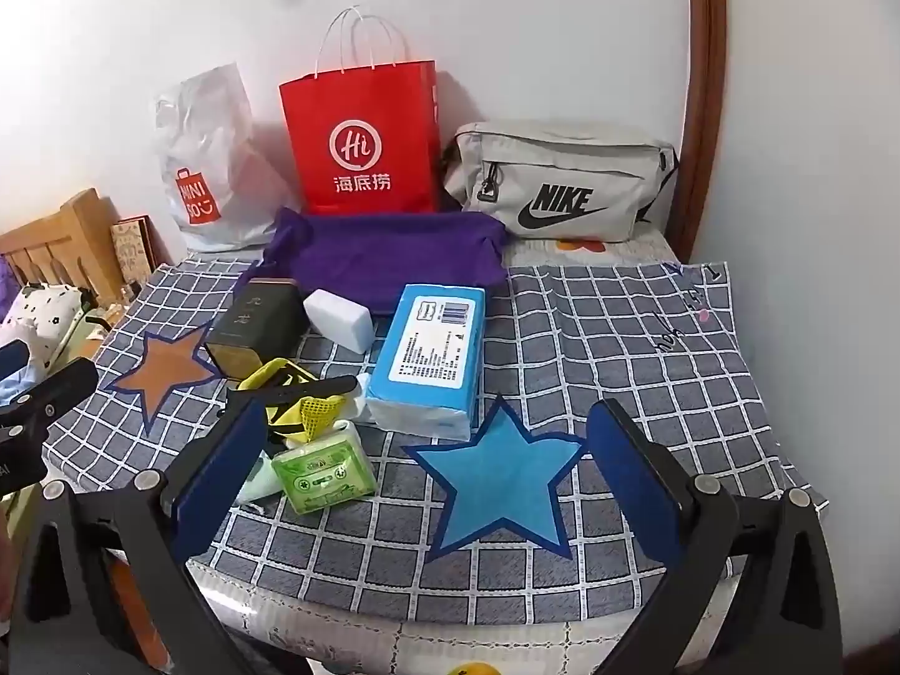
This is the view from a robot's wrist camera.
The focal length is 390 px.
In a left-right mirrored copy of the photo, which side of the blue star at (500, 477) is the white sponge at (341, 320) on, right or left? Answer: right
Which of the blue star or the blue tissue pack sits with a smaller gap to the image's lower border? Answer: the blue star
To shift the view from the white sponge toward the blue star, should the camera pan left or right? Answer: right
